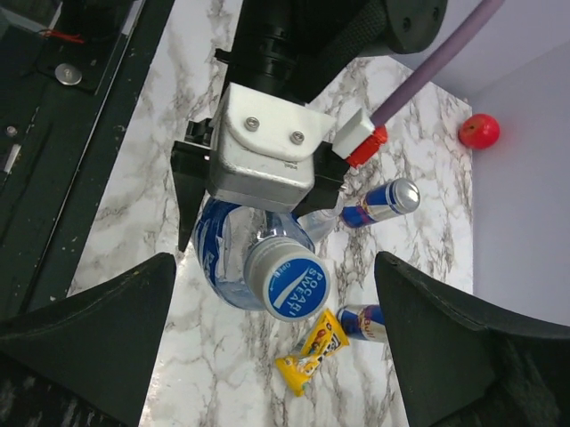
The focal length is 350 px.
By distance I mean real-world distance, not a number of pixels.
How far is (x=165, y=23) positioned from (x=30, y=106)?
23.5cm

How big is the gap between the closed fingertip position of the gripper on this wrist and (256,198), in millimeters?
28

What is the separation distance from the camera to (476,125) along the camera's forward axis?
77.1cm

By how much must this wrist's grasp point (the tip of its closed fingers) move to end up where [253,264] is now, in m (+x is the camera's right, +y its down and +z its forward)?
(-0.008, 0.001, 0.001)

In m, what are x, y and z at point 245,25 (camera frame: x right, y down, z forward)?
(-0.025, -0.115, 0.210)

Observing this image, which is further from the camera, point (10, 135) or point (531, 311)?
point (531, 311)

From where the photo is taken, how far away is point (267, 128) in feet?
0.47

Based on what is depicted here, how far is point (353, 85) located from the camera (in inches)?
27.22

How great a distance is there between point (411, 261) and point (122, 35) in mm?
606

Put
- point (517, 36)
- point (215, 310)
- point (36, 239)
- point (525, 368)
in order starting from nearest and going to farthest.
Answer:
point (525, 368) → point (36, 239) → point (215, 310) → point (517, 36)

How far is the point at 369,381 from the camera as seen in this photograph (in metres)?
0.56

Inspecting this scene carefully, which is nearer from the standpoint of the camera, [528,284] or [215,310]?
[215,310]

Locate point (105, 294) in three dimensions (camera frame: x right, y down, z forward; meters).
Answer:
(-0.052, 0.023, 0.099)

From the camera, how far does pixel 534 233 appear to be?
0.66m

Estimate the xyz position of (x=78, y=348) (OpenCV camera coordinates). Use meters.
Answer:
(-0.050, 0.032, 0.082)

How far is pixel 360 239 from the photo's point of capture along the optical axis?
2.020 ft

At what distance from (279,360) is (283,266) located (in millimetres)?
387

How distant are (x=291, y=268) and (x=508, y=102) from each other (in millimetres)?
868

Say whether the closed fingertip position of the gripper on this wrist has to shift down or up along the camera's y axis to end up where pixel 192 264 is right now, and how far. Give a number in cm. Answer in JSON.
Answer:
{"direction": "down", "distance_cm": 4.7}

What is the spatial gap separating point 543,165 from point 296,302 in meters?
0.75

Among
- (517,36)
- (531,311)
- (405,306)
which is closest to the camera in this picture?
(405,306)

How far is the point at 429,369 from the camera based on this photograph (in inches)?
3.60

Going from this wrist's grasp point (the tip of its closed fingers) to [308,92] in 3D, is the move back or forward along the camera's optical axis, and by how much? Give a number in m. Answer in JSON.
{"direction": "forward", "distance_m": 0.065}

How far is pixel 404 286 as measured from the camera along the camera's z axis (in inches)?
4.32

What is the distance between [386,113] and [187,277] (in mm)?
392

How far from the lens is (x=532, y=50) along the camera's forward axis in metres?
0.74

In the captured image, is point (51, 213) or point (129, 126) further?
point (129, 126)
